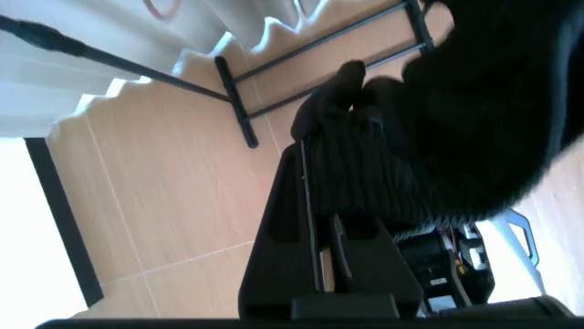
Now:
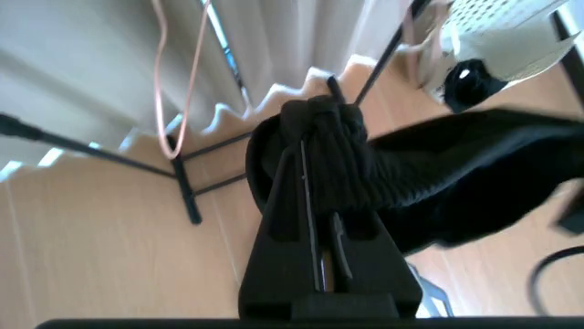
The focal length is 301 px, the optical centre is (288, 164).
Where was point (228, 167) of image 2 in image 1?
[281, 88]
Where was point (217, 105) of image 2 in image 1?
[267, 19]
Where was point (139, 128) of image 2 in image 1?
[188, 49]
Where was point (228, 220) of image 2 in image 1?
[285, 143]
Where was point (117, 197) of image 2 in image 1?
[177, 124]
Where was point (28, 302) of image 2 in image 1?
[120, 216]
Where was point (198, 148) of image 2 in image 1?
[250, 68]
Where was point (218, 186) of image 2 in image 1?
[273, 109]
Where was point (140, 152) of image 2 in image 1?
[194, 74]
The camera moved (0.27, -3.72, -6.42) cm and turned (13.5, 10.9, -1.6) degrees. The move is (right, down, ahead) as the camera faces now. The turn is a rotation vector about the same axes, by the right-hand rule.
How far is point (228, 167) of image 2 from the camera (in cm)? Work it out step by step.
Match in image 1: (281, 88)
Lens distortion: small
Corrected for the turn = (281, 88) rotated by (-13.5, -10.9, 1.6) degrees = (225, 159)
Disparity in y = 159 - 167 = -8 px, too small to triangulate
Depth ≈ 129.6 cm
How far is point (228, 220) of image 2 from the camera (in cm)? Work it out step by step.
Match in image 1: (285, 143)
Lens distortion: small
Corrected for the turn = (285, 143) rotated by (-13.5, -10.9, 1.6) degrees = (226, 214)
Disparity in y = 214 - 220 = -6 px, too small to triangulate
Depth ≈ 125.5 cm
